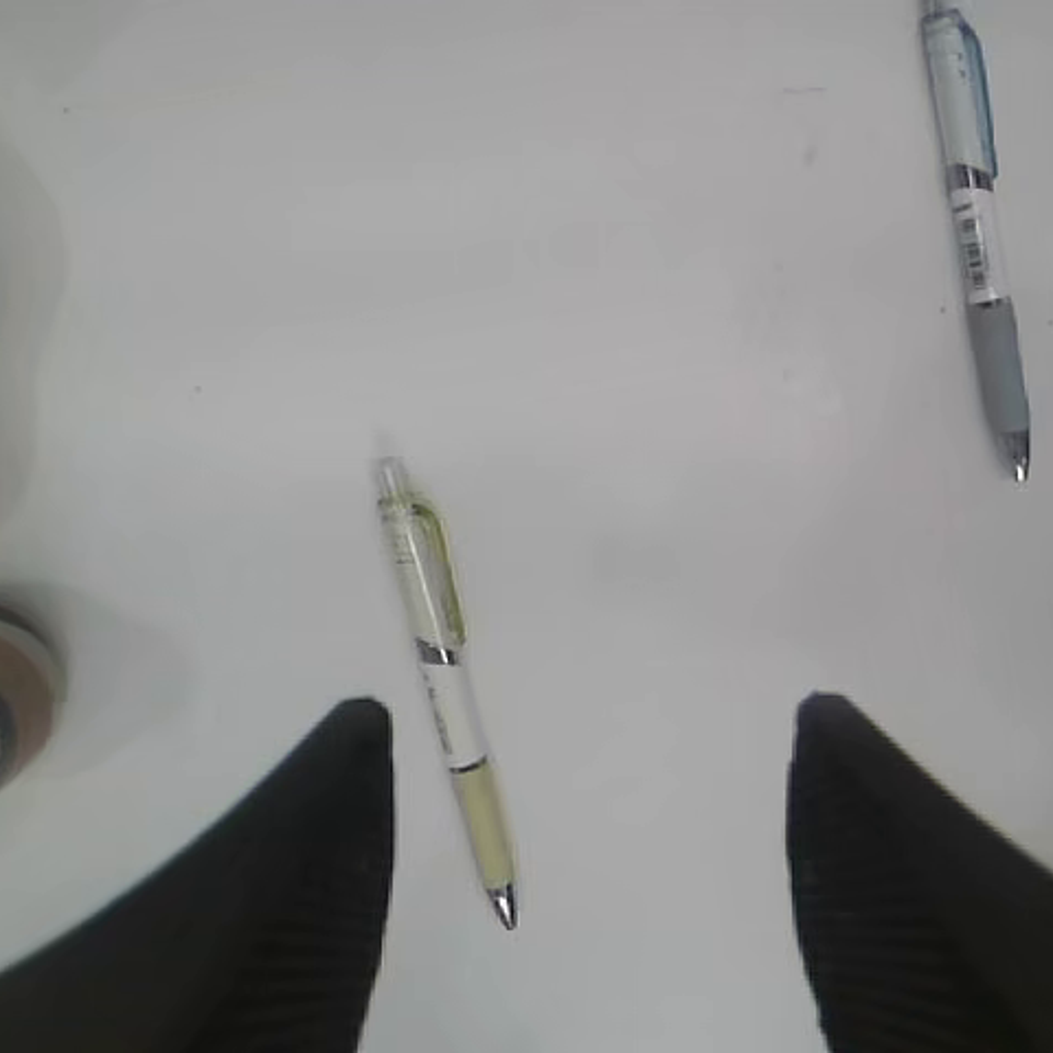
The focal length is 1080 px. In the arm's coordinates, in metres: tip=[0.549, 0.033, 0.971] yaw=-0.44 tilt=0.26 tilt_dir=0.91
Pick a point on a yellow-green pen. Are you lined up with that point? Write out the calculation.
Yellow-green pen: at (446, 681)
Where the gripper would land: (544, 516)
Gap right in the image ≈ -0.029 m
Gap up in the image ≈ -0.048 m
Image right, in the arm's axes = (cos(yaw), sin(yaw)) = (cos(-0.44), sin(-0.44)) = (0.905, -0.426)
Image up, in the arm's axes = (-sin(yaw), cos(yaw)) = (0.426, 0.905)
Move = gap right · image right + gap up · image up = -0.029 · (0.905, -0.426) + (-0.048) · (0.426, 0.905) = (-0.047, -0.031) m
Target = tip + move = (0.549, 0.033) + (-0.047, -0.031) = (0.502, 0.002) m
Length of the move = √((-0.047)² + (-0.031)²) = 0.056 m
Lined up (within 0.02 m)? 0.056 ≥ 0.02, so no
